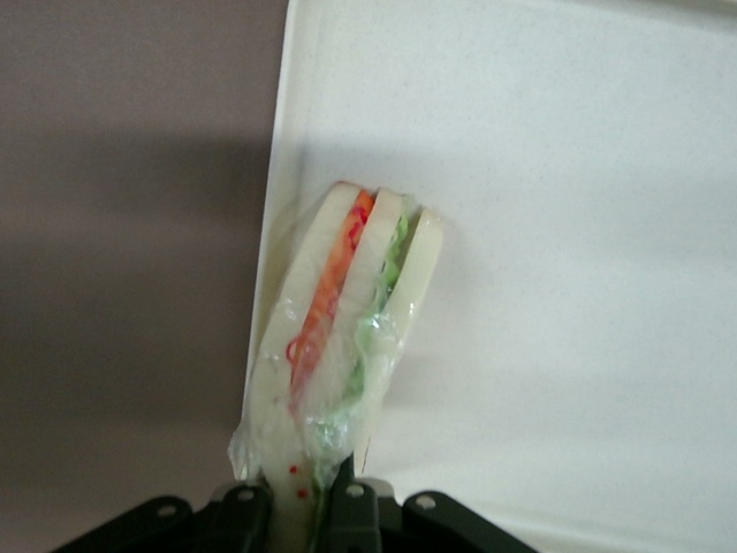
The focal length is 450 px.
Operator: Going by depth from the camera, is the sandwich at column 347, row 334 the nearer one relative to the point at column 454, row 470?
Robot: yes
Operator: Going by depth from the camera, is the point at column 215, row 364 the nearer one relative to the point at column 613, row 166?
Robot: no
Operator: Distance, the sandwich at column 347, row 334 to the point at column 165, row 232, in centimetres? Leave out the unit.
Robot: 10.8
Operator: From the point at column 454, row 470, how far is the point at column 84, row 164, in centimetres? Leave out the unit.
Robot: 23.7
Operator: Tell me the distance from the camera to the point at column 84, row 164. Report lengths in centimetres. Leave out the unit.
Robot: 20.0
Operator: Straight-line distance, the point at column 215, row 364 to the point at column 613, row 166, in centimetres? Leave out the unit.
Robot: 20.8
